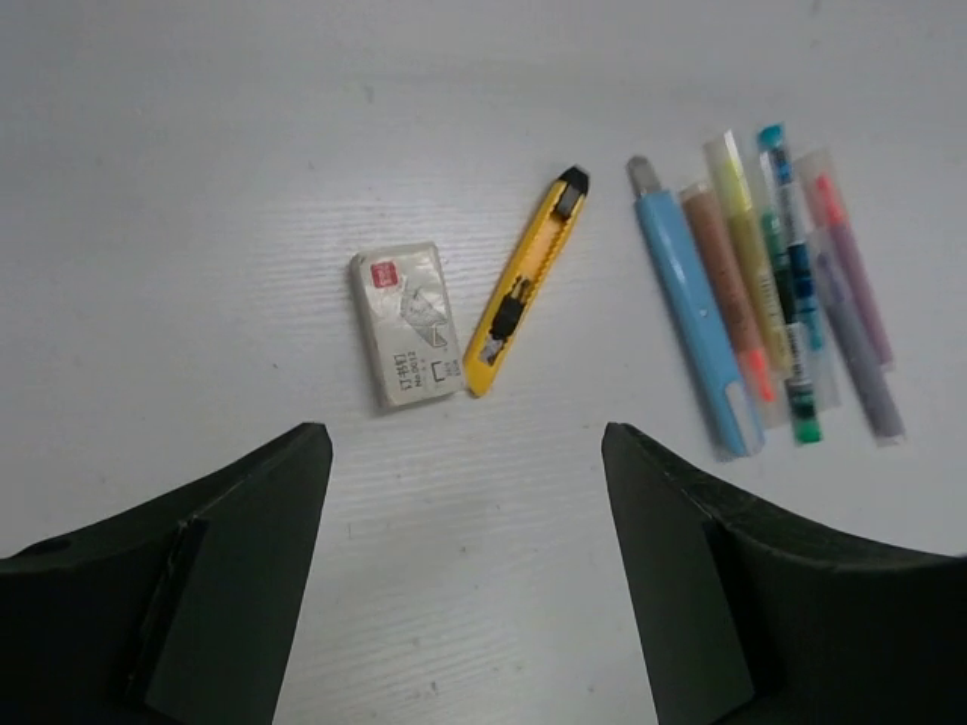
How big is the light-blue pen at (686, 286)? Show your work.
Real size ≈ 14.3 cm
Opposite edges: (638, 157), (750, 456)
Apparent size = √((750 - 638)² + (456 - 157)²) = 319 px
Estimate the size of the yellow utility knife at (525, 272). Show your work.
Real size ≈ 10.0 cm
Opposite edges: (468, 383), (579, 170)
Apparent size = √((579 - 468)² + (383 - 170)²) = 240 px
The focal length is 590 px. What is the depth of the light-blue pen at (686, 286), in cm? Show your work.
Depth = focal length · real size / apparent size = 590 · 14.3 / 319 = 26.4 cm
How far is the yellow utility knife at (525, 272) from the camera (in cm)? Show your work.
Depth = focal length · real size / apparent size = 590 · 10.0 / 240 = 24.6 cm
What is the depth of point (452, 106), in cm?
23.7
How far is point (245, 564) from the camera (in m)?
0.099
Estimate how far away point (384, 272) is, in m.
0.210
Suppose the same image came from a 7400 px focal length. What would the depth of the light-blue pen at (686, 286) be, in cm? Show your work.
Depth = focal length · real size / apparent size = 7400 · 14.3 / 319 = 331.7 cm
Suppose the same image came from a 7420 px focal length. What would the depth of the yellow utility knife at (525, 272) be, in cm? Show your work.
Depth = focal length · real size / apparent size = 7420 · 10.0 / 240 = 309.2 cm
